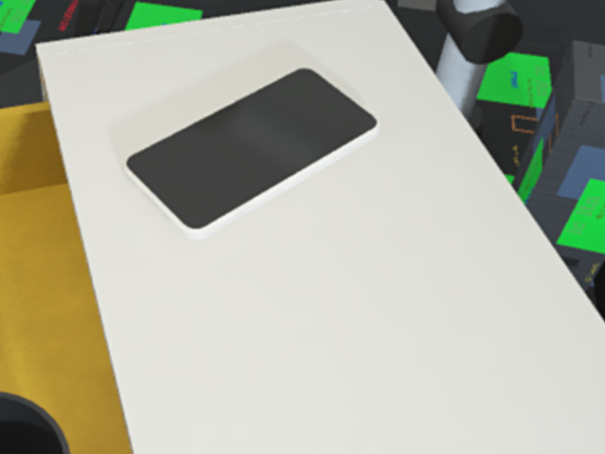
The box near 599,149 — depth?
approximately 0.659 metres
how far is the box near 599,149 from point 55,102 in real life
approximately 0.386 metres
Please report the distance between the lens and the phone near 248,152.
approximately 0.512 metres
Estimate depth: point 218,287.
approximately 0.457 metres
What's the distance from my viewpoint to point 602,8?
approximately 2.555 metres
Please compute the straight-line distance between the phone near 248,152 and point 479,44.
approximately 0.333 metres
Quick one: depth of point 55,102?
approximately 0.533 metres
